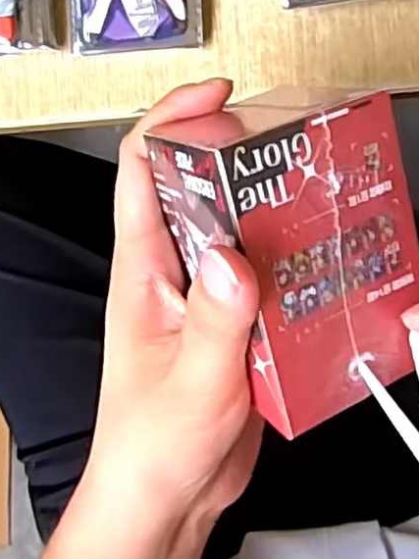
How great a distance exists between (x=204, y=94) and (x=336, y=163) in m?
0.063

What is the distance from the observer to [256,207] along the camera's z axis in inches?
8.26

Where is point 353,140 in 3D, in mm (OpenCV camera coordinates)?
(46, -44, 218)

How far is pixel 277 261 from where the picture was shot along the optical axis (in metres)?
0.218

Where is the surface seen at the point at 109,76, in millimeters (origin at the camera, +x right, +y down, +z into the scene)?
(-52, -106, 352)

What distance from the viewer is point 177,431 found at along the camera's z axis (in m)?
0.251

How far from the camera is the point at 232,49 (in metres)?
0.346

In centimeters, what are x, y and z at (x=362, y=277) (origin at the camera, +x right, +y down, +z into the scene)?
(5.1, -0.2, 23.3)

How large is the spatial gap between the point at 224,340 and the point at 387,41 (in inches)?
7.89

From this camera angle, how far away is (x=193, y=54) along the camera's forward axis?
0.347m

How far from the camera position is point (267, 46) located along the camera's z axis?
0.345 metres

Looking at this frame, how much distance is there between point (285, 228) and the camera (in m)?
0.216

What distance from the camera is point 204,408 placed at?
245mm

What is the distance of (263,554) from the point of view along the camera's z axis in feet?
1.283

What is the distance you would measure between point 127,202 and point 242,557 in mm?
223
